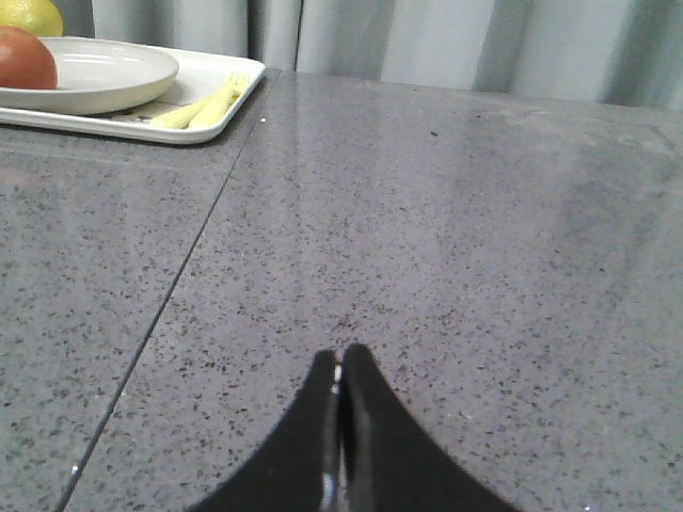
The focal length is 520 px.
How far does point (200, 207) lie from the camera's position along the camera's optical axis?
0.326 meters

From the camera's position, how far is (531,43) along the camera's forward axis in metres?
0.666

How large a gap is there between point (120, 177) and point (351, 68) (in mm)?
413

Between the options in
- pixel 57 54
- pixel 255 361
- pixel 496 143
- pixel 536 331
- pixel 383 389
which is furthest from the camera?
pixel 57 54

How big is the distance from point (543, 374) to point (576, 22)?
1.854 feet

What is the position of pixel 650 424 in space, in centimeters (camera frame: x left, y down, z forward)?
(-12.5, 7.2, 21.2)

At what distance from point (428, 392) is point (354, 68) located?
0.551m

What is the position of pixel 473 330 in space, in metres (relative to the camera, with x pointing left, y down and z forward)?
(-0.064, 0.041, 0.251)

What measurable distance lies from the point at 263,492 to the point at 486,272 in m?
0.251

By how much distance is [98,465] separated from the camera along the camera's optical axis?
0.561 ft

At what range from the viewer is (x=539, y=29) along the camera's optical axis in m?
0.657

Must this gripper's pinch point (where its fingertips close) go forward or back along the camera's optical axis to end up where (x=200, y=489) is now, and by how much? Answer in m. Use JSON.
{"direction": "forward", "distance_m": 0.051}

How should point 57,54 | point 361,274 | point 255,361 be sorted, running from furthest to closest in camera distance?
point 57,54 > point 361,274 > point 255,361

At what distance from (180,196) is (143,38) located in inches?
17.02

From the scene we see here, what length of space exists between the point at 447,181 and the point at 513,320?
0.545 ft

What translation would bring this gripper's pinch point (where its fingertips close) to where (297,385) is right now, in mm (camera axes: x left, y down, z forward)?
(19, 24, 92)

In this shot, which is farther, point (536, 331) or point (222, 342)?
point (536, 331)

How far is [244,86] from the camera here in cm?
52.9

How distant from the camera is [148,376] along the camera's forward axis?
20.6 centimetres

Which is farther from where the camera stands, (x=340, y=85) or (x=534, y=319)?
(x=340, y=85)

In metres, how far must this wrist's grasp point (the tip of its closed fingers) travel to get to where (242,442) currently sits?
0.085

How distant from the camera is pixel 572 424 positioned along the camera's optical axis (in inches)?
8.17

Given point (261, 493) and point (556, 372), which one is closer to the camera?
point (261, 493)

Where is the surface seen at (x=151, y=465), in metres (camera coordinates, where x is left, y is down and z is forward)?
(0.061, 0.072, 0.173)

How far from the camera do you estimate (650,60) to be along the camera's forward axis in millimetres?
673

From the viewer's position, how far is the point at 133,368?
0.685 ft

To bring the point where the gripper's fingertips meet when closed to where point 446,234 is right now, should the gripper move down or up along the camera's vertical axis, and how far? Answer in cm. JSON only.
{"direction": "up", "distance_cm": 3.8}
